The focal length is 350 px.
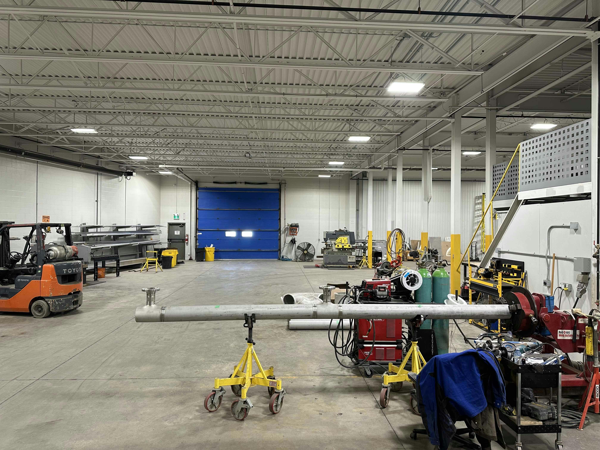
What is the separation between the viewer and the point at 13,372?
15.2 feet

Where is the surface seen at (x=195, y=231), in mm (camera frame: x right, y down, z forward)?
(-6434, 425, 21453)

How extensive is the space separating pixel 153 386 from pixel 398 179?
1214cm

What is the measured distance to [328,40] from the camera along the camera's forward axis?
7.07 metres

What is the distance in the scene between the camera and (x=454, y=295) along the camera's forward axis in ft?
28.7

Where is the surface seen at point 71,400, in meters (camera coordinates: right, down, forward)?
(-2.54, 1.96, 3.89)

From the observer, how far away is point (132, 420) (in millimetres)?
3484

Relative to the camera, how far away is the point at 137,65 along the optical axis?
808cm

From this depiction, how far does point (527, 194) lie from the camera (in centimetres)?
639

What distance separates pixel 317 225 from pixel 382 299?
17.1m

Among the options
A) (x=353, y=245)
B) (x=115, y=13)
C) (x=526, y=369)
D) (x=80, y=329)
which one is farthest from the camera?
(x=353, y=245)

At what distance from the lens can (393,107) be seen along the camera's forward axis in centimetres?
1078

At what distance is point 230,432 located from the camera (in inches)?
130

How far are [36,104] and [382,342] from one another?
38.7ft

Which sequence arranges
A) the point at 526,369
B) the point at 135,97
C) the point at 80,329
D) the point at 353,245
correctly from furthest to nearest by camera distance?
the point at 353,245 > the point at 135,97 > the point at 80,329 > the point at 526,369

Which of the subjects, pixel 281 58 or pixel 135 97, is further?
pixel 135 97

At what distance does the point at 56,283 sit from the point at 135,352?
3.36 meters

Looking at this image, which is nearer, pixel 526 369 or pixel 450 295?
pixel 526 369

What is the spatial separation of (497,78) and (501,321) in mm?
5910

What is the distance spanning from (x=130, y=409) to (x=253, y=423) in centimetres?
135

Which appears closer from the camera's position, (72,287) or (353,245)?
(72,287)

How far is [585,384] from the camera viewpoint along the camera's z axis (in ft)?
12.0

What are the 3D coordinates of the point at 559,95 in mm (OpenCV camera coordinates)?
(7607, -3783, 10242)
